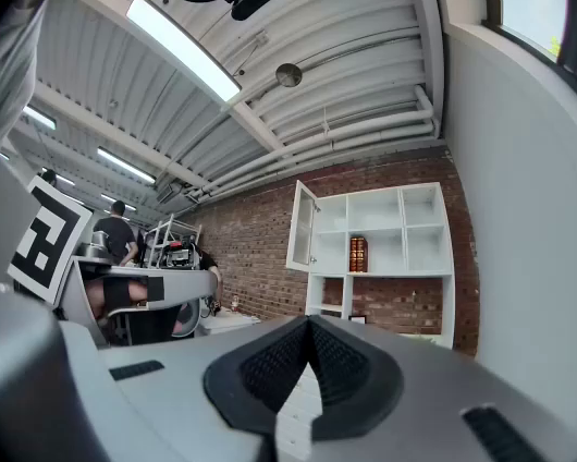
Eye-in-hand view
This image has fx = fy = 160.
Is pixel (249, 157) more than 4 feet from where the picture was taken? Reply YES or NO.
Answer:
YES
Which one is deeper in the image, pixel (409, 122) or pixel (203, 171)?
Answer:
pixel (203, 171)
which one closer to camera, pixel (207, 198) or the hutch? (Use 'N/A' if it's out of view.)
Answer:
hutch
